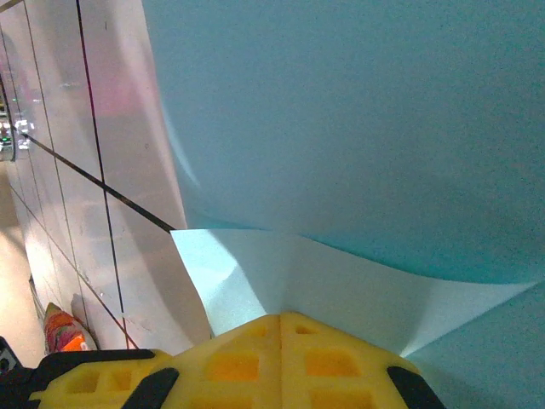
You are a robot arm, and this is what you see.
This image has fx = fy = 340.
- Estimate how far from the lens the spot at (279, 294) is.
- The spot at (279, 294) appears at a camera distance of 0.094 metres.
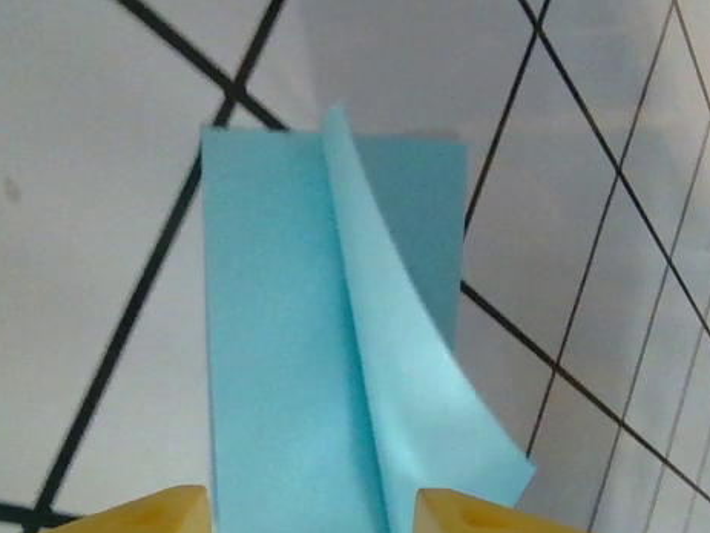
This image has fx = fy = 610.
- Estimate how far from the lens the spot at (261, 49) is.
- The spot at (261, 49) appears at a camera distance of 0.142 metres.
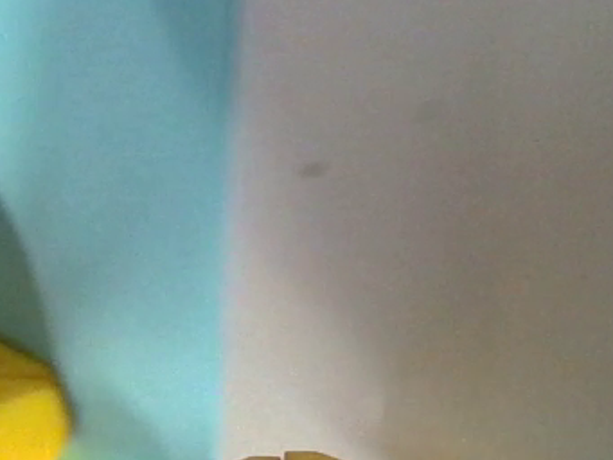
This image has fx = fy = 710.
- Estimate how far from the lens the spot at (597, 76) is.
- The spot at (597, 76) appears at a camera distance of 0.074 metres.
